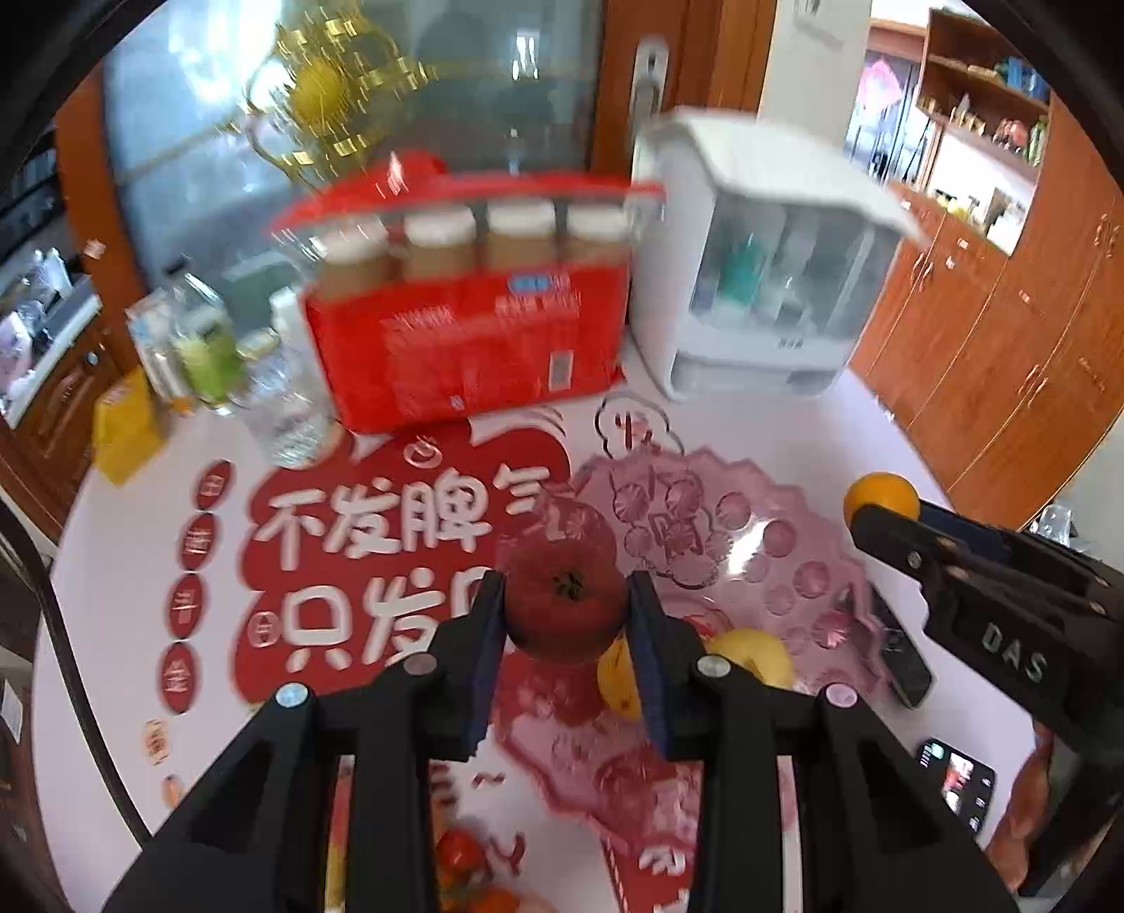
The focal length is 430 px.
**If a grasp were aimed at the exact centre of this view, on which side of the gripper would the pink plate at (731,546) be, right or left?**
right

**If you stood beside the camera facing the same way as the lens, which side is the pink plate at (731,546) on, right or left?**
right

